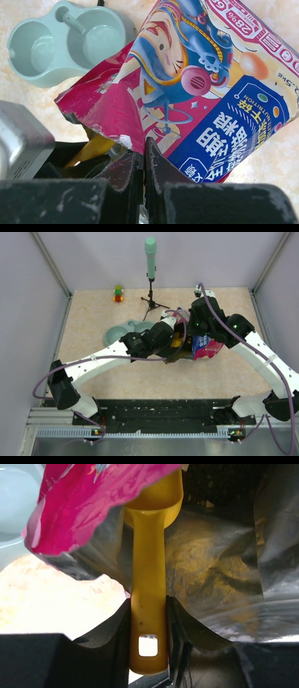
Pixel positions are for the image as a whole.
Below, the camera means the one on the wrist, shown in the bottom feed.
As far as I can tell, the scoop at (149,557) is 0.13 metres from the camera.
Of point (297,556) and the bag at (90,501), the camera is closer to the bag at (90,501).
The image puts point (277,644) at a depth of 0.03 metres.
In this photo, of point (195,507) and point (245,551), the one closer to the camera is point (245,551).
Measured point to point, point (195,507) and the scoop at (149,557) are 0.18 metres apart.
The direct distance between the bag at (90,501) and point (297,556) works out to 0.15 metres.
Straight-line distance, point (219,572) to point (201,655): 0.15 metres.
From the lens, point (201,655) is about 0.05 metres away.
